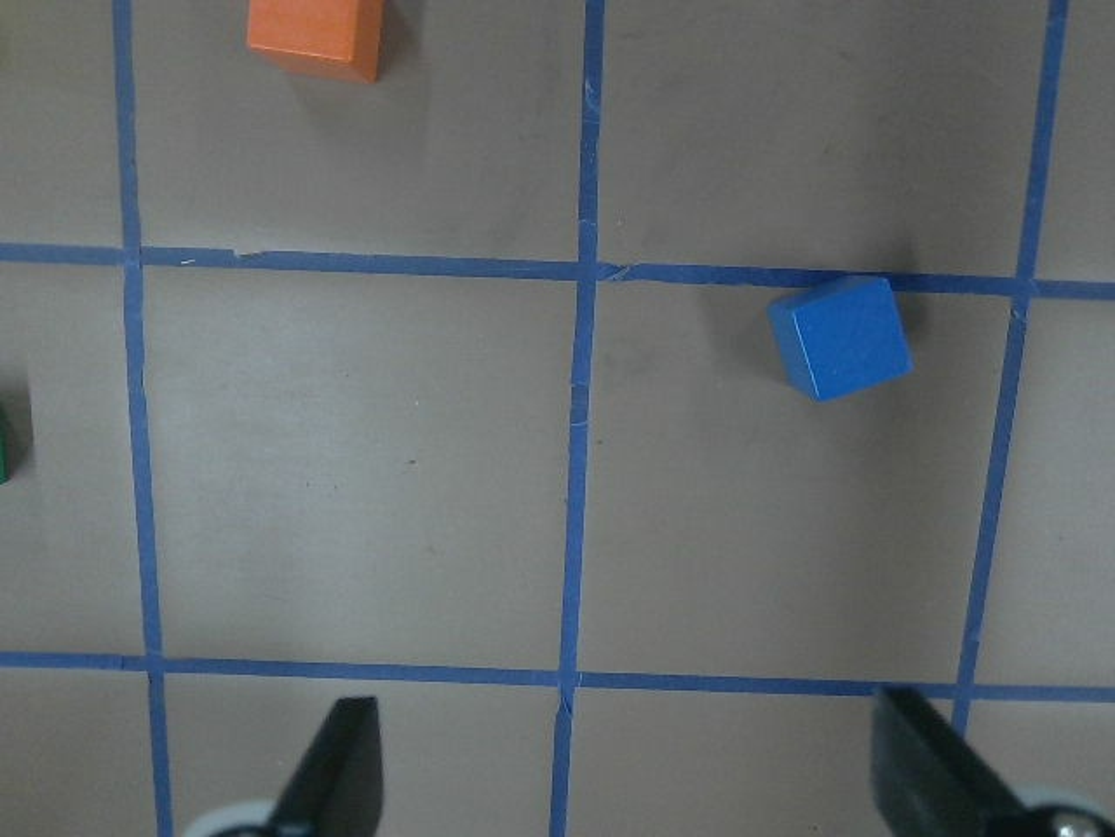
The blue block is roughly 6 centimetres across.
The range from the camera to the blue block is 39 centimetres.
